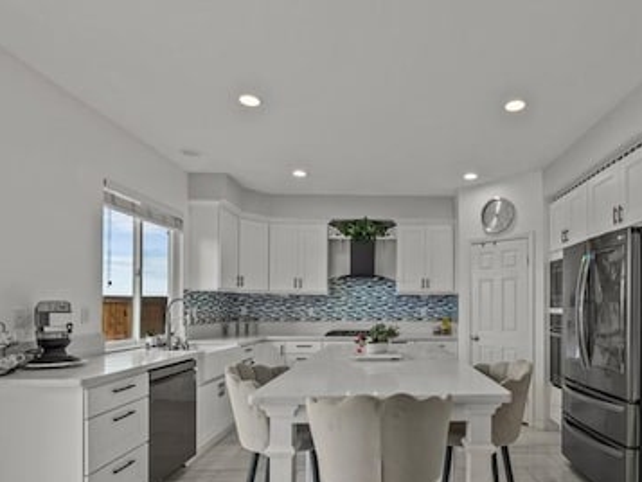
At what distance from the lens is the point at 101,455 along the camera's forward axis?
9.62 feet

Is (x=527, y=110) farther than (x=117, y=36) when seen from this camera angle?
Yes

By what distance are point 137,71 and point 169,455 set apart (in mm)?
2417

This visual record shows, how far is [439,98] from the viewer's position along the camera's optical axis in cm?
363

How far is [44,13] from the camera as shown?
289 cm

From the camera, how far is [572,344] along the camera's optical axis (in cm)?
373

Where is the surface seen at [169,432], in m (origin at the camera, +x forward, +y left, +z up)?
(3.84, 1.00, -1.29)

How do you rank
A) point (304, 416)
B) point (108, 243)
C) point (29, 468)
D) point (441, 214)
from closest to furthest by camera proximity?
point (304, 416)
point (29, 468)
point (108, 243)
point (441, 214)

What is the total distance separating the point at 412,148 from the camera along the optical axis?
4770 millimetres

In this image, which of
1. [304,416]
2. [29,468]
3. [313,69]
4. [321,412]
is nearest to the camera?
[321,412]

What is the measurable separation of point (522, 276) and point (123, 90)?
3.76 metres

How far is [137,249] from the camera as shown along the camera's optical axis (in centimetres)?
504

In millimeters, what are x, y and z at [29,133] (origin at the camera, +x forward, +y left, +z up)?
(3523, 1618, 586)

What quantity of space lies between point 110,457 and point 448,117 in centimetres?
299

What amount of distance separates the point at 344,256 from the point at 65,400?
14.7 feet

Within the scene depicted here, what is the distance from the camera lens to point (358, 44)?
2.98 meters

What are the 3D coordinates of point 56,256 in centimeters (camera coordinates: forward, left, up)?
(375, 161, -11)

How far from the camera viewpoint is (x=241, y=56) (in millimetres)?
3220

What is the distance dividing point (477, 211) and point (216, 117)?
2.94 metres

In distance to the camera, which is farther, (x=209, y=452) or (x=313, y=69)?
(x=209, y=452)

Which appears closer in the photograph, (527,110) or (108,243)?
(527,110)

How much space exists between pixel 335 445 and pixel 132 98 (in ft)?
9.43

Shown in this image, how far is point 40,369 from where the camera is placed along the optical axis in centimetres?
314
